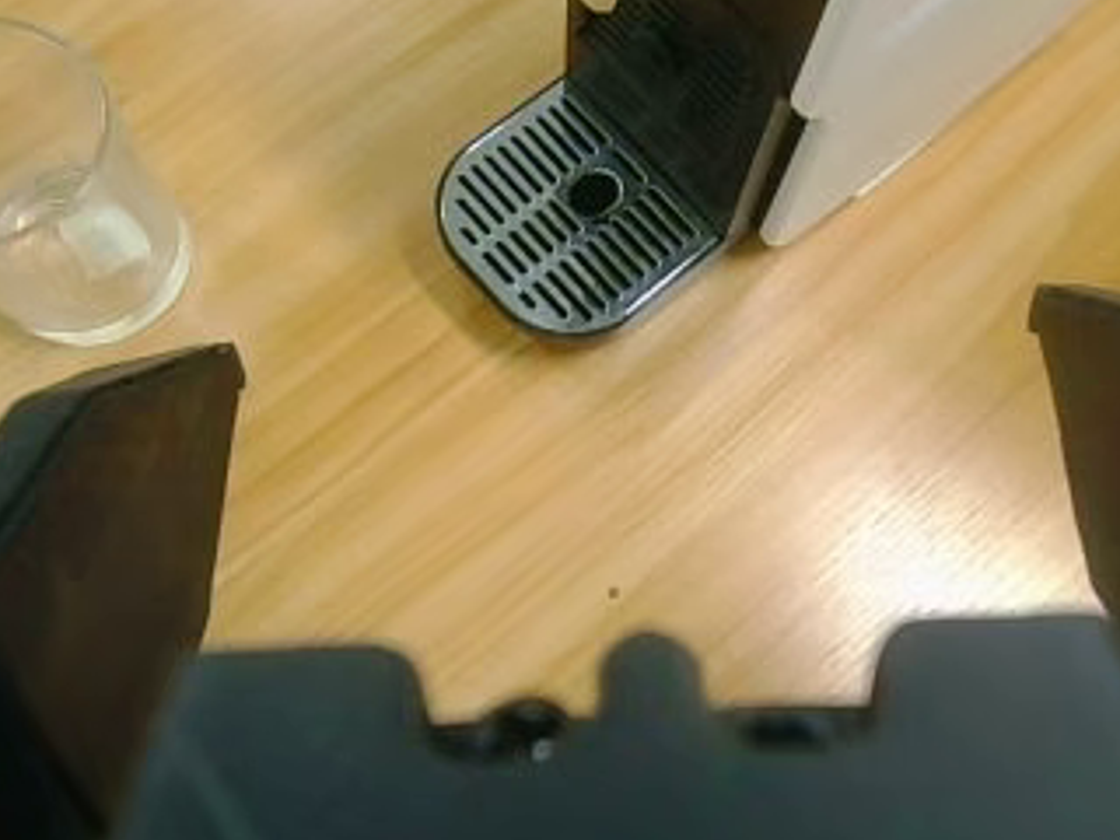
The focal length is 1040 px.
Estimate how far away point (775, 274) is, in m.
0.386
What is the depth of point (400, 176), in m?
0.384
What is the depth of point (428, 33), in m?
0.401
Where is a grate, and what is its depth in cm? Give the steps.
Pixel: (561, 218)
Endpoints: (480, 140), (646, 306)
Size in the image = √((646 - 480)² + (306 - 140)²) = 235 px
True size ≈ 8.2 cm
Depth = focal length × true size / size in the image = 1040 × 8.2 / 235 = 36.3 cm
